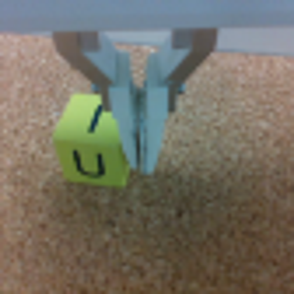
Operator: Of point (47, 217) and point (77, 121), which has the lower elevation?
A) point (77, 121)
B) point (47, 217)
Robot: B
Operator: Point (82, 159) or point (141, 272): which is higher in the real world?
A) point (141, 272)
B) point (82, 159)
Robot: B
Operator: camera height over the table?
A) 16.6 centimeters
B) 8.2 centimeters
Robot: A
